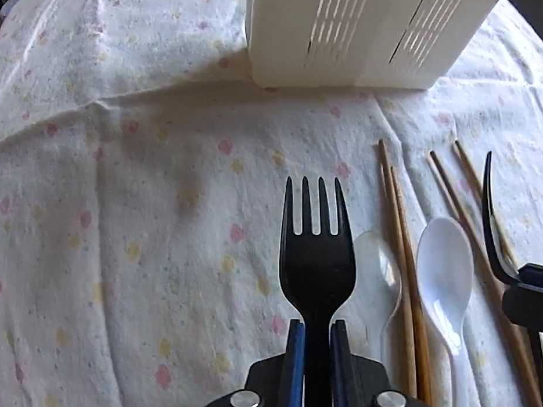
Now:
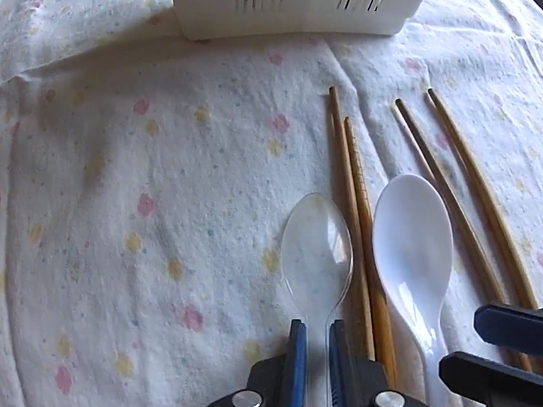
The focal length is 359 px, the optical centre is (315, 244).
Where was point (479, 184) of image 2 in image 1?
[493, 222]
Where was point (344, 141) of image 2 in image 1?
[391, 187]
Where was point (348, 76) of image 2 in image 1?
[393, 129]
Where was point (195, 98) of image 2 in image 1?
[271, 143]
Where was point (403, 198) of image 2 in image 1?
[437, 235]
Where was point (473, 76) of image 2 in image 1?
[490, 127]
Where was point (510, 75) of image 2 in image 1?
[521, 123]
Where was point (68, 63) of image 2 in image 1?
[147, 97]
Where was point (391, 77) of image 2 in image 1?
[427, 131]
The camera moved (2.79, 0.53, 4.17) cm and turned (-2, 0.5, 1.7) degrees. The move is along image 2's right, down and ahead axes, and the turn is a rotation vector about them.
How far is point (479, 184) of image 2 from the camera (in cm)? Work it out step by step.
Same point in image 1: (493, 222)
Lens distortion: too large to triangulate
Depth by eye ≈ 16.3 cm
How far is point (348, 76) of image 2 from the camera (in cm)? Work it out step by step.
Same point in image 1: (393, 129)
Lens distortion: too large to triangulate
Depth by eye ≈ 16.8 cm
